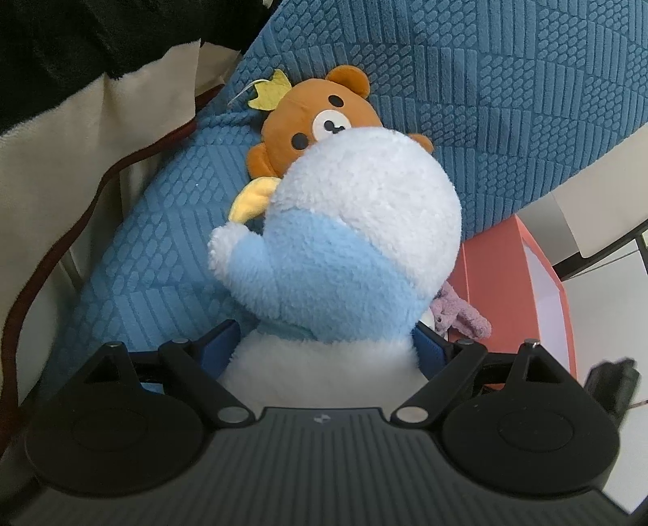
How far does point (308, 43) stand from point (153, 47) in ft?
0.546

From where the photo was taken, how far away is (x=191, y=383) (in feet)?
0.248

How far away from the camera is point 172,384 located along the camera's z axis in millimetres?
83

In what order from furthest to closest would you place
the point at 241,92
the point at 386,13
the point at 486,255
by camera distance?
1. the point at 486,255
2. the point at 241,92
3. the point at 386,13

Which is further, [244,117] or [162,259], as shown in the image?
[244,117]

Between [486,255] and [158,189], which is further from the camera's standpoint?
[486,255]

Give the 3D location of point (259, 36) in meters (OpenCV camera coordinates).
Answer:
(-0.064, -0.231, 0.228)

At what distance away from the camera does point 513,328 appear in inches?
12.04

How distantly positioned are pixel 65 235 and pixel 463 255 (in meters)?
0.428

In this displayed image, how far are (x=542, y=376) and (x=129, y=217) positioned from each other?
26.5 centimetres

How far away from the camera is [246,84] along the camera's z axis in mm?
267

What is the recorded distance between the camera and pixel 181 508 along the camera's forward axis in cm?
3.5

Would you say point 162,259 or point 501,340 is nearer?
point 162,259

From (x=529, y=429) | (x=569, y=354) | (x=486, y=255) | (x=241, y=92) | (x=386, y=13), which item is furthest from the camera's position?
(x=569, y=354)

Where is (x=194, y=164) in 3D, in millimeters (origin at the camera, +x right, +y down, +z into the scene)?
(-118, -97, 246)

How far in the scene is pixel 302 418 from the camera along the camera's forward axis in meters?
0.063

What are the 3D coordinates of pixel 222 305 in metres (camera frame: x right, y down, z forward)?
(-0.078, 0.026, 0.224)

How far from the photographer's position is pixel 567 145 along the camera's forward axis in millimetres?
239

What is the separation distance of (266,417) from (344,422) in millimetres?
18

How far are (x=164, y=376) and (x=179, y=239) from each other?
156mm

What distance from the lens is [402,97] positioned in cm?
27.0

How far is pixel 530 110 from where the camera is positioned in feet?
0.757

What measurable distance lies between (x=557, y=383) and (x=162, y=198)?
27.1 cm
